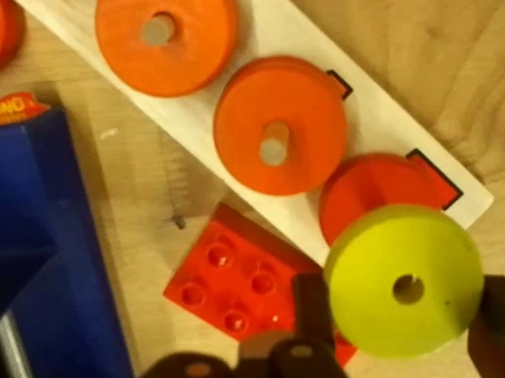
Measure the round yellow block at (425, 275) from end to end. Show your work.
Actual size ≈ 3.5 cm
Opposite edges: (329, 295), (481, 265)
Size in pixels = √((481 − 329)² + (295 − 265)²) = 155 px
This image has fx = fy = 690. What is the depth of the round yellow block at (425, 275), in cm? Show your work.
Distance = focal length × actual size ÷ size in pixels = 690 × 3.5 ÷ 155 = 15.6 cm
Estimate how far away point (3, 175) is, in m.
0.198
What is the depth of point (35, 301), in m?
0.196
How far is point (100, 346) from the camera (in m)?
0.237
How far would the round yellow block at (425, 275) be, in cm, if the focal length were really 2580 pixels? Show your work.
Distance = focal length × actual size ÷ size in pixels = 2580 × 3.5 ÷ 155 = 58.3 cm
